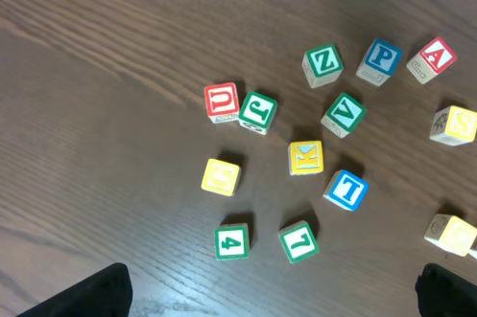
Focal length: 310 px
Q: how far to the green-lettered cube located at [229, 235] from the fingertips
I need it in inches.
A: 7.9 inches.
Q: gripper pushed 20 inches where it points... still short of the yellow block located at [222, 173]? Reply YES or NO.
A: NO.
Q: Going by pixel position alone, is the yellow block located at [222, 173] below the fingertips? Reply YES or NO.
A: NO.
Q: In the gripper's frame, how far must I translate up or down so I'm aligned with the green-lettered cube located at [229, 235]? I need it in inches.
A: 4.3 inches down.
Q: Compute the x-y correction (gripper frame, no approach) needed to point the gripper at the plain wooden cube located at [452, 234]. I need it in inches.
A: 6.8 inches right; 4.4 inches down.
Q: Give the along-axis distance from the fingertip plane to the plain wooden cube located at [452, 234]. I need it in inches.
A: 6.7 inches.
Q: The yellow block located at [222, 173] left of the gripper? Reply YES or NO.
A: YES.
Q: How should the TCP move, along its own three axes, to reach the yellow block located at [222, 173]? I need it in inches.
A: 1.8 inches left; 2.3 inches down; 7.6 inches forward.
